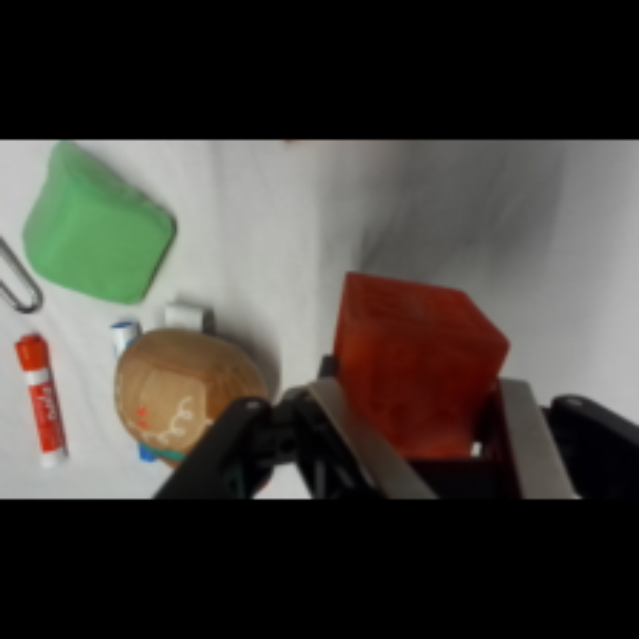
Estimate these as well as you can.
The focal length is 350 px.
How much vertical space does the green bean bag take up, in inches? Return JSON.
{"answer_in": 1.8}

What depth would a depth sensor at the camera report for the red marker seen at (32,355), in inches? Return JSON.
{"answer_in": 11.1}

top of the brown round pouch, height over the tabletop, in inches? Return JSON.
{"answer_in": 3.0}

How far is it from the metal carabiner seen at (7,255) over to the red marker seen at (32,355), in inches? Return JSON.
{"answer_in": 3.2}

